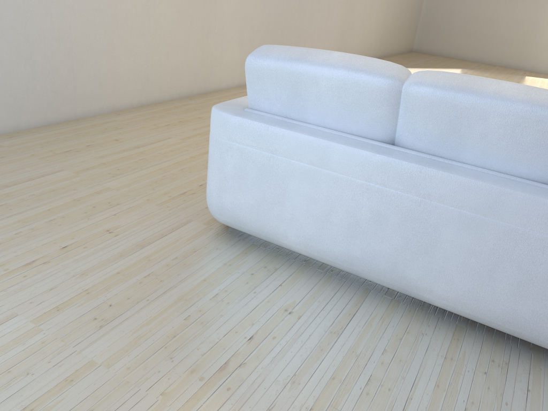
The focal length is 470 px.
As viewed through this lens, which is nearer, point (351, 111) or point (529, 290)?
point (529, 290)

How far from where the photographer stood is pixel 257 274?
6.27 feet

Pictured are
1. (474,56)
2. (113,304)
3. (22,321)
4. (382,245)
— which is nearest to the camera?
(22,321)

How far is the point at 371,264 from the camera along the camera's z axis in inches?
71.0

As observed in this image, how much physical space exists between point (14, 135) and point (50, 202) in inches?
41.9

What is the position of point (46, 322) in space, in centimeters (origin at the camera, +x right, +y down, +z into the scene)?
(-73, 38, 152)

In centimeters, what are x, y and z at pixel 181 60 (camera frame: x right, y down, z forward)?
(-84, -131, 430)

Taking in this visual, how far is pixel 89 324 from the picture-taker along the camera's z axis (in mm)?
1538

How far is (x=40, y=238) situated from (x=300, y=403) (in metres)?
1.28

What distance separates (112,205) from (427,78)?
1.55 metres

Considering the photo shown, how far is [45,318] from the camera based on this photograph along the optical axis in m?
1.54

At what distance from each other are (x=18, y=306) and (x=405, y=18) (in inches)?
400

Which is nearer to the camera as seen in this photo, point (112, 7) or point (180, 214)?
point (180, 214)

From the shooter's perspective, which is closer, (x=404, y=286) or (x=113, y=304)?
(x=113, y=304)

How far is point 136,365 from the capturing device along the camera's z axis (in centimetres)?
140

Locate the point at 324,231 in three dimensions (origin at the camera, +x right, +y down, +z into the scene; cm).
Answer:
(20, 10, 186)

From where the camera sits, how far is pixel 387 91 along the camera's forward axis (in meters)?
1.65

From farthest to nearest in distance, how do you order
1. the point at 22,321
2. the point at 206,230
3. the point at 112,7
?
the point at 112,7 → the point at 206,230 → the point at 22,321

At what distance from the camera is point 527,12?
9.96m

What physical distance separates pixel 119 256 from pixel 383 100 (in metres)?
1.19

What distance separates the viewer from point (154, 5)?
12.5 ft

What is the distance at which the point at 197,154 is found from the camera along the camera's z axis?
3.11 meters

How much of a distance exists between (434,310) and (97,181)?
1.81 meters
